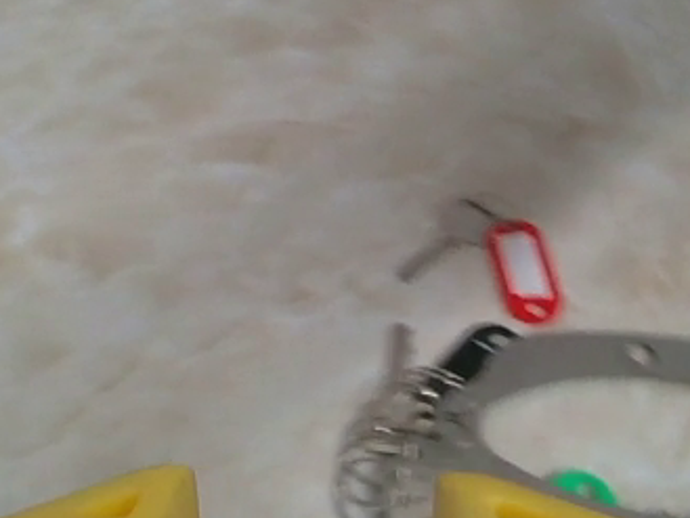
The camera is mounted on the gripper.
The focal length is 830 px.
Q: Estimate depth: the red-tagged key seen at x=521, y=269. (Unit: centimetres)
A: 32.3 cm
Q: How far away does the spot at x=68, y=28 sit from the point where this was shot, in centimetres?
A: 43.1 cm
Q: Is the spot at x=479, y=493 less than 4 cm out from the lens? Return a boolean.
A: false
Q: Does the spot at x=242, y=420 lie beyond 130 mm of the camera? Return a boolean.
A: true
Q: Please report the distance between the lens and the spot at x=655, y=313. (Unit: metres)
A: 0.314 m
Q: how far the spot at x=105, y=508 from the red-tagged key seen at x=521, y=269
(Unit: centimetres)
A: 25.9 cm
